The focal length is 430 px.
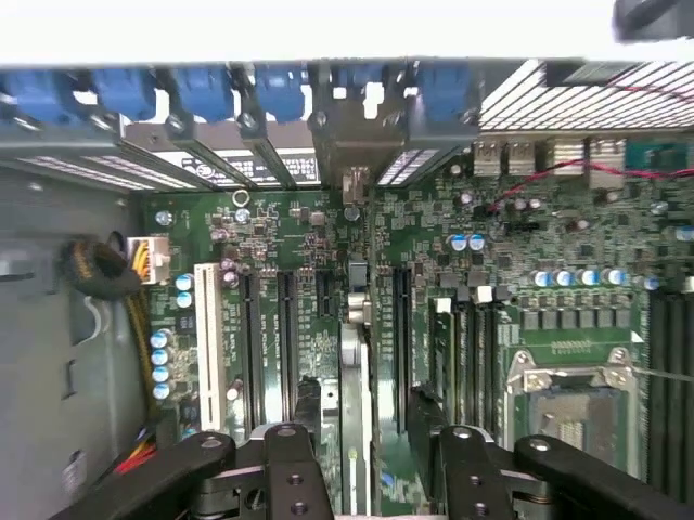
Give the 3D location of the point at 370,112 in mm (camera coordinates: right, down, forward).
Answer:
(7, -43, 120)

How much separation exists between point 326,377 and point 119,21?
0.19 meters

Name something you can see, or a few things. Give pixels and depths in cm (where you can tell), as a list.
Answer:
- gpu [356,358]
- green board [564,314]: 23.2 cm

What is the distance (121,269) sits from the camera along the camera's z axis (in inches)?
7.55

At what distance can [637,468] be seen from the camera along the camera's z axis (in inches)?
9.39

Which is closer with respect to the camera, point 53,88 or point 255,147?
point 53,88

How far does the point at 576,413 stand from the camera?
0.24 meters

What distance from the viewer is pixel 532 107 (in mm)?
158

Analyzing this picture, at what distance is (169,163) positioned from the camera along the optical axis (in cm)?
15.6

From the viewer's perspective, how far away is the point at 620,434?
238 mm

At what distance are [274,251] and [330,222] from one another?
33 millimetres

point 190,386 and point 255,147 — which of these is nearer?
point 255,147

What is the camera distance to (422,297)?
23.1 cm

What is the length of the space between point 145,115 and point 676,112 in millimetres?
190

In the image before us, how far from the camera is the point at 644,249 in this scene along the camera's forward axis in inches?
9.24

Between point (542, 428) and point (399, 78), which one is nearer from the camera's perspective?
point (399, 78)

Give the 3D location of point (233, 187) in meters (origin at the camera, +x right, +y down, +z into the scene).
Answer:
(-0.059, -0.040, 0.223)

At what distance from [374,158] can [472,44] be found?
67mm
